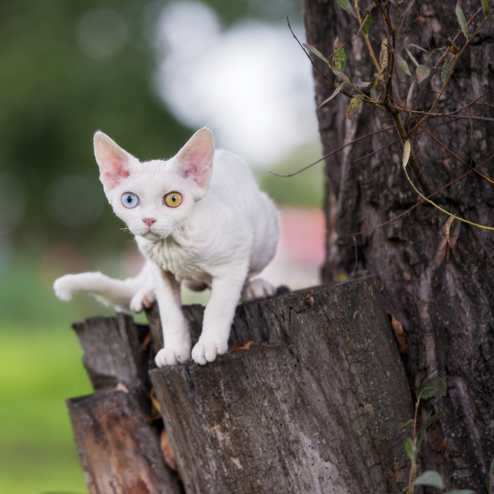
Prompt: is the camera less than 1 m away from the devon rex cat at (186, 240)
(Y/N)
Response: Y

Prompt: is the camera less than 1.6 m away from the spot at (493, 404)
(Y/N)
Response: Y

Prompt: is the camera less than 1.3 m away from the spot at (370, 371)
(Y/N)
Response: Y

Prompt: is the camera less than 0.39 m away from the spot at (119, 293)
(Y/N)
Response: N

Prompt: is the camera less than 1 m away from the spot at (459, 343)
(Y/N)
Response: Y

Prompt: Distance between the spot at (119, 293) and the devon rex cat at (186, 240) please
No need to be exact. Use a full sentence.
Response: The distance separating the spot at (119, 293) and the devon rex cat at (186, 240) is roughly 17 cm.

